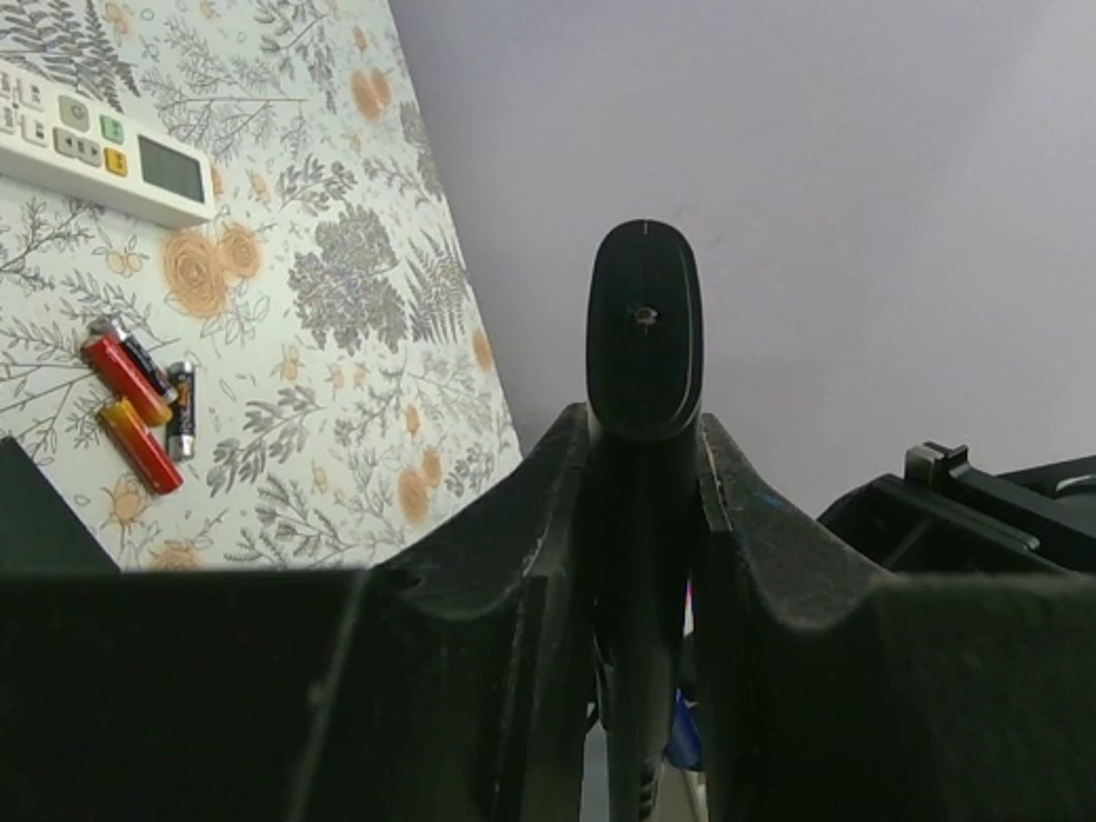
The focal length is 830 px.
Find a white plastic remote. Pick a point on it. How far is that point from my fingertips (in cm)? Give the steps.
Where the fingertips would meet: at (644, 426), depth ≈ 14.9 cm
White plastic remote: at (62, 140), depth ≈ 30.2 cm
Forward = object depth - fingertip depth = 30.2 - 14.9 = 15.3 cm
Right of the fingertips ≈ -21.6 cm
Down from the fingertips ≈ -8.7 cm
Straight-line distance = √(forward² + right² + down²) = √(15.3² + (-21.6)² + (-8.7)²) = 27.9 cm
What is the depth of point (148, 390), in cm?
32.9
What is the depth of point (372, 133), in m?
0.625
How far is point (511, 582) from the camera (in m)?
0.073
